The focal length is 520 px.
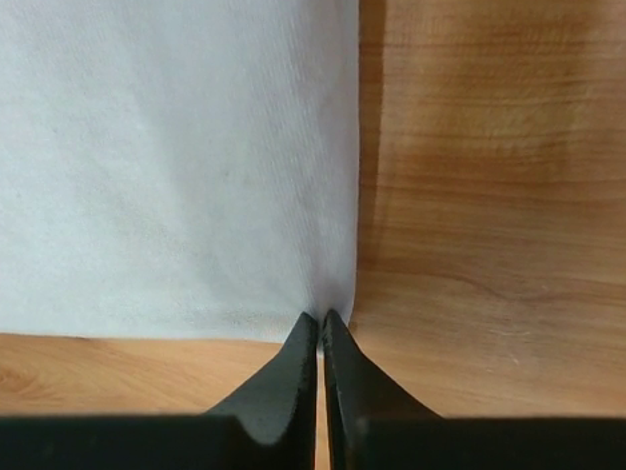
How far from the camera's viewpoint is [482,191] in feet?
0.373

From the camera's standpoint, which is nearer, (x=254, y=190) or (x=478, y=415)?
(x=254, y=190)

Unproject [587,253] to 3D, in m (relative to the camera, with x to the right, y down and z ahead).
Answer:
(0.062, 0.004, 0.114)

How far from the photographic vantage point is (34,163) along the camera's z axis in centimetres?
14.1

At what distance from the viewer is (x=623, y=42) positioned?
3.53 inches

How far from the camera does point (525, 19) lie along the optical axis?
0.092 metres

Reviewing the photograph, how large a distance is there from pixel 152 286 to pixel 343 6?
9.9cm

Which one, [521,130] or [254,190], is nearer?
[521,130]

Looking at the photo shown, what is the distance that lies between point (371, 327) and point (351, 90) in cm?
7.0

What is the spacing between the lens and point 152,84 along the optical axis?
0.117m

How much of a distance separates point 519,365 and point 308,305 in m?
0.061

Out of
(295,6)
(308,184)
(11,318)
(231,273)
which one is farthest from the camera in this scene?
(11,318)

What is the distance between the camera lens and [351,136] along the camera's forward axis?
113 mm

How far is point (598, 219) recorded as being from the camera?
10.9cm

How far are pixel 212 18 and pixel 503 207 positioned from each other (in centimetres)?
7.3

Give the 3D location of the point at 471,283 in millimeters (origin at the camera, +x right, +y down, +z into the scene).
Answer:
(40, 12, 129)

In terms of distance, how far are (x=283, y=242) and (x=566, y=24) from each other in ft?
0.255

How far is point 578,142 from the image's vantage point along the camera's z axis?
0.333 ft

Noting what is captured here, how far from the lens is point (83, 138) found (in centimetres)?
13.2

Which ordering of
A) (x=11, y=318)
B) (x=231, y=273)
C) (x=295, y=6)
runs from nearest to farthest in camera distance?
(x=295, y=6) → (x=231, y=273) → (x=11, y=318)

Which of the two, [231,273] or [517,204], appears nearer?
[517,204]

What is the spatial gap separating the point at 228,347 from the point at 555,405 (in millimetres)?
103

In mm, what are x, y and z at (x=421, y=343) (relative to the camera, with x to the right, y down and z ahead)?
(31, 31, 146)
